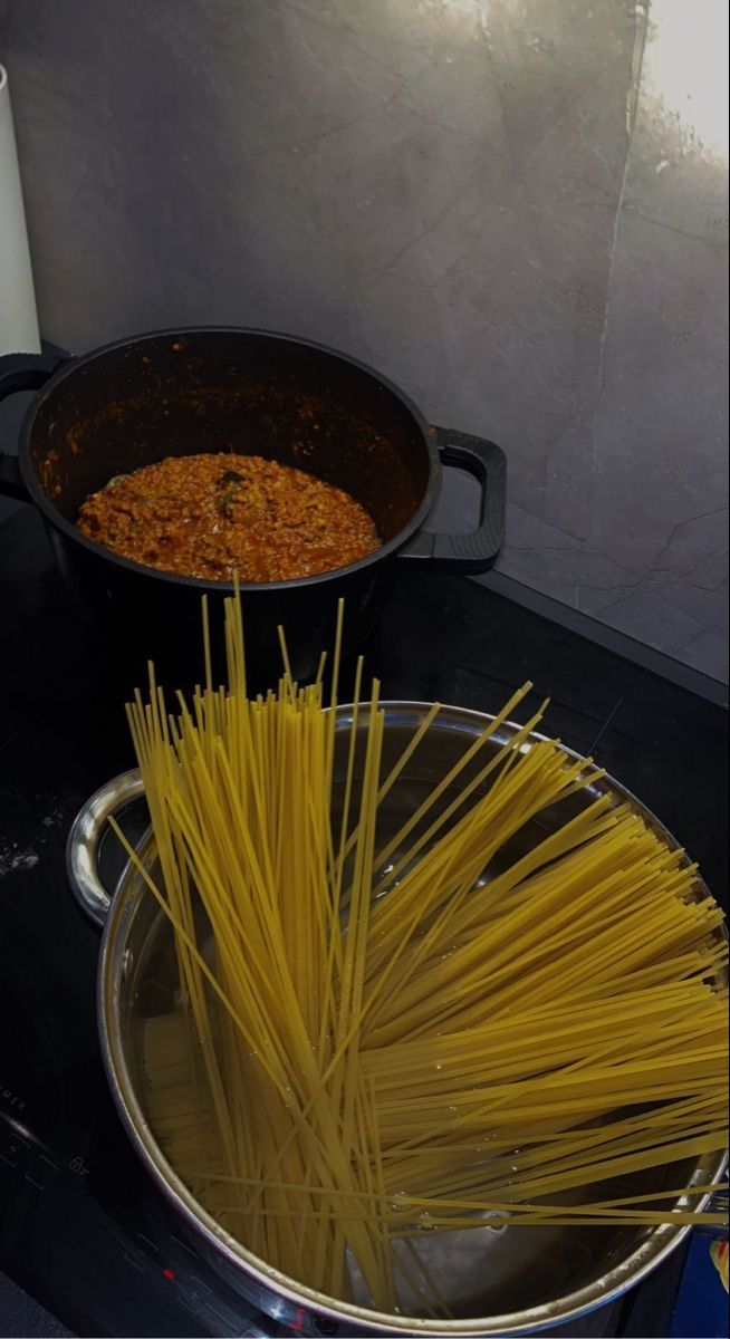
Question: How far does the pot rim located at (203, 583) lie from the point of view of this shot?
Answer: 93.9 centimetres

Question: Estimate the true distance between the stainless steel pot handle located at (92, 839) and the ground meat in sauce located at (229, 518).
Answer: 28.1 centimetres

Question: Do you think the black pot handle located at (490, 510) or the stainless steel pot handle located at (92, 839) is closer to the camera?
Answer: The stainless steel pot handle

Question: Straight-line distance, the pot rim located at (203, 583) to the black pot handle located at (490, 510)?
Answer: 18.4 centimetres

Question: I want to know how far the ground meat in sauce is from the camera.
Answer: 107.7 centimetres

Question: Distance of point (119, 311) from the lens?
Answer: 120.8 centimetres

Question: How far away does point (642, 689) sit from the point where this was shot?
Answer: 111.6 centimetres

